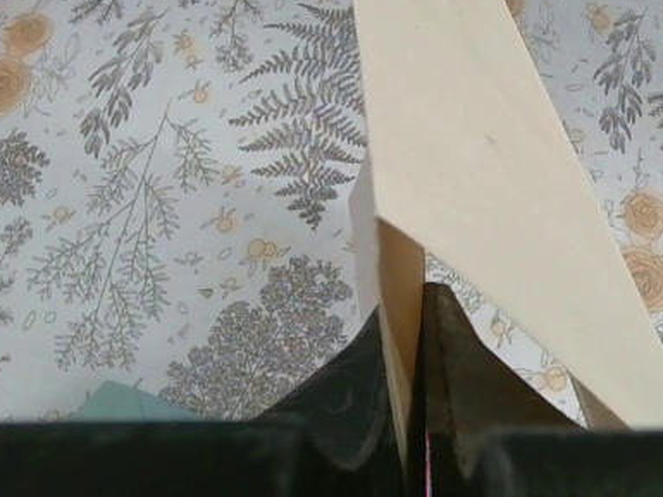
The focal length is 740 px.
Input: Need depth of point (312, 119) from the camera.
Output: 46.4 cm.
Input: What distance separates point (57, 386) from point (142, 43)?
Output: 21.7 cm.
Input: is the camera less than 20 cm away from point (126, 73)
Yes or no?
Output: No.
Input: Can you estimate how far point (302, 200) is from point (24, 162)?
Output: 16.9 cm.
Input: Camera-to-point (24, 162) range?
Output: 47.0 cm.
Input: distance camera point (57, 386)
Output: 42.6 cm.
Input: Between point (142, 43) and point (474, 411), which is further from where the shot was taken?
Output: Point (142, 43).
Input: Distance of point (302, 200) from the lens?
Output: 44.7 cm.
